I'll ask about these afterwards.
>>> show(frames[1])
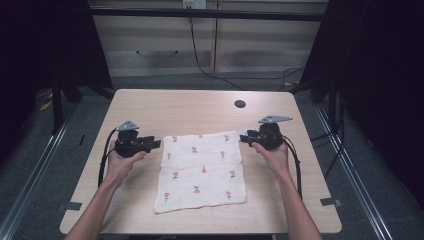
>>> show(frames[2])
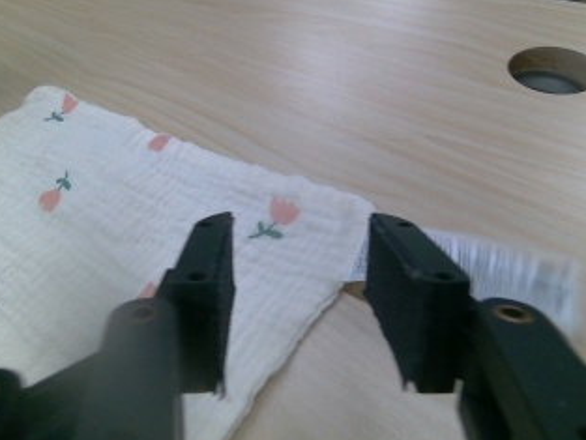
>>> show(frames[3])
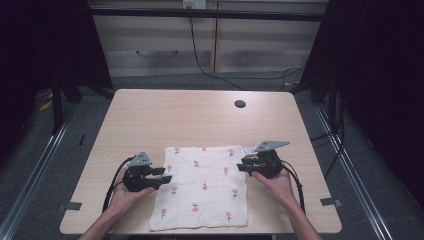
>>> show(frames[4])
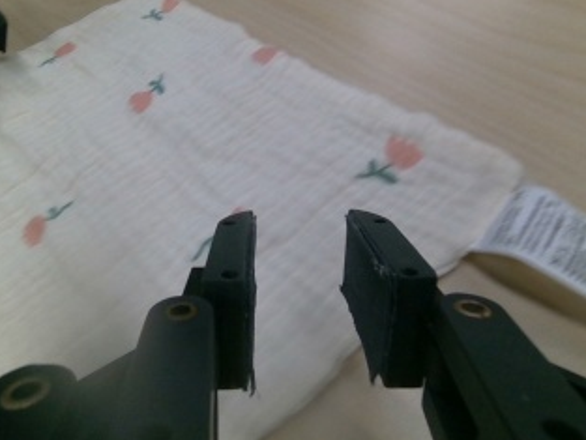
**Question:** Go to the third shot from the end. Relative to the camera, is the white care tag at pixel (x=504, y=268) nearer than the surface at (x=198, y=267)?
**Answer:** no

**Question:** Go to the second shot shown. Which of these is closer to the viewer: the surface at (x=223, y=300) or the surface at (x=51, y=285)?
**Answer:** surface at (x=223, y=300)

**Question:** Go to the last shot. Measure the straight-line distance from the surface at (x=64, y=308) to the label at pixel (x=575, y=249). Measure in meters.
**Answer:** 0.193

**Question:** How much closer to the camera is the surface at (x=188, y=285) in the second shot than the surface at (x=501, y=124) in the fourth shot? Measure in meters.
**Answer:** 0.110

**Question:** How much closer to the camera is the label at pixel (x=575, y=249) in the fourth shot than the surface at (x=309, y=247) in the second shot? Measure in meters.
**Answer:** 0.046

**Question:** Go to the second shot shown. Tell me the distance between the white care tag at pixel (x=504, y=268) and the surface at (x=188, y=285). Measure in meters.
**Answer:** 0.154

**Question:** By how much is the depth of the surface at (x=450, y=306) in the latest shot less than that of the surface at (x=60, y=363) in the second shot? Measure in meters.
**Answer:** 0.098

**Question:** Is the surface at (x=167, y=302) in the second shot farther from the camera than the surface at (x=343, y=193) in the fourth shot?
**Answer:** no

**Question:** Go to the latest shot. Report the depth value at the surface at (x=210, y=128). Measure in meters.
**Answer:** 0.202

